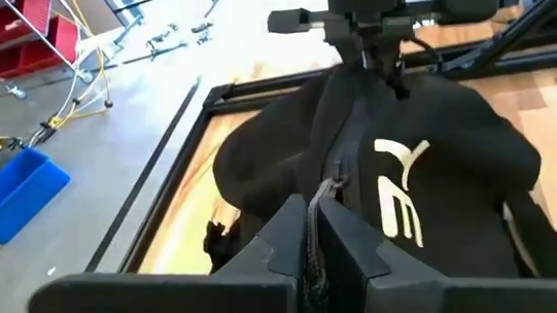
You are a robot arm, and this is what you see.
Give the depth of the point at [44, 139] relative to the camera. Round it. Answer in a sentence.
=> The point at [44, 139] has a depth from the camera of 286 centimeters.
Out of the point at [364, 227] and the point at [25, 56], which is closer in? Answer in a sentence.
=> Between the point at [25, 56] and the point at [364, 227], the nearer to the camera turns out to be the point at [364, 227].
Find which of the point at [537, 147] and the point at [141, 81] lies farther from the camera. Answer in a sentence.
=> Of the point at [537, 147] and the point at [141, 81], the camera is farther from the point at [141, 81].
